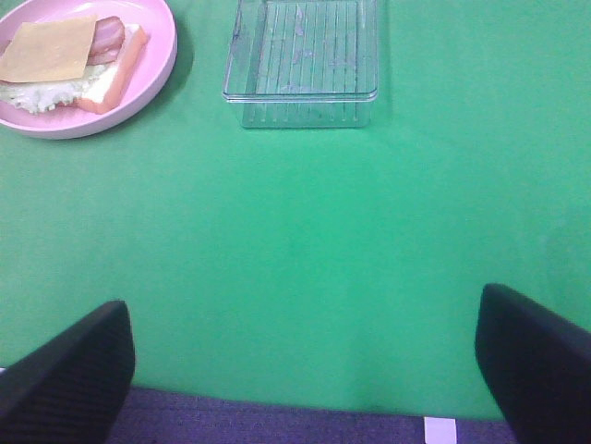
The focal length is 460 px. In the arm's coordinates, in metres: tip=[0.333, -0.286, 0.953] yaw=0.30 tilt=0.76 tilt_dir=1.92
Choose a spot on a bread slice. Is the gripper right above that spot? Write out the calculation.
Bread slice: pixel (102, 97)
Spot straight below the gripper: (301, 371)
Offset right in the picture ≈ -0.182 m
Offset up in the picture ≈ 0.241 m
Picture right, in the arm's axes = (cos(yaw), sin(yaw)) = (cos(0.30), sin(0.30)) = (0.955, 0.296)
Picture up, in the arm's axes = (-sin(yaw), cos(yaw)) = (-0.296, 0.955)
Move = offset right × picture right + offset up × picture up = -0.182 × (0.955, 0.296) + 0.241 × (-0.296, 0.955) = (-0.245, 0.176) m
New position = tip + move = (0.333, -0.286) + (-0.245, 0.176) = (0.088, -0.110) m
Length of the move = √((-0.245)² + 0.176²) = 0.302 m
Lined up (within 0.02 m)? 0.302 ≥ 0.02, so no
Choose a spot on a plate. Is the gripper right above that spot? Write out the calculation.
Plate: pixel (66, 122)
Spot straight below the gripper: (301, 371)
Offset right in the picture ≈ -0.218 m
Offset up in the picture ≈ 0.225 m
Picture right, in the arm's axes = (cos(yaw), sin(yaw)) = (cos(0.30), sin(0.30)) = (0.955, 0.296)
Picture up, in the arm's axes = (-sin(yaw), cos(yaw)) = (-0.296, 0.955)
Move = offset right × picture right + offset up × picture up = -0.218 × (0.955, 0.296) + 0.225 × (-0.296, 0.955) = (-0.275, 0.150) m
New position = tip + move = (0.333, -0.286) + (-0.275, 0.150) = (0.058, -0.136) m
Length of the move = √((-0.275)² + 0.150²) = 0.313 m
Lined up (within 0.02 m)? 0.313 ≥ 0.02, so no
